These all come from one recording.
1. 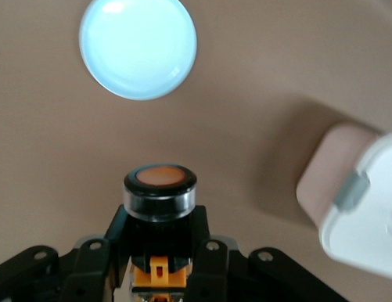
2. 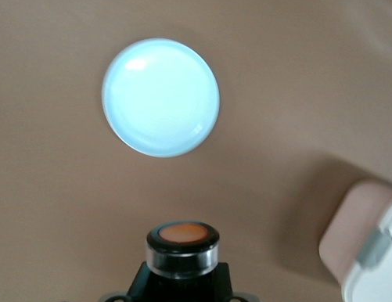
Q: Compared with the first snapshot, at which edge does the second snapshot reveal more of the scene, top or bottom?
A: top
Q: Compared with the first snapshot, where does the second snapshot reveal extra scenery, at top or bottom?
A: top
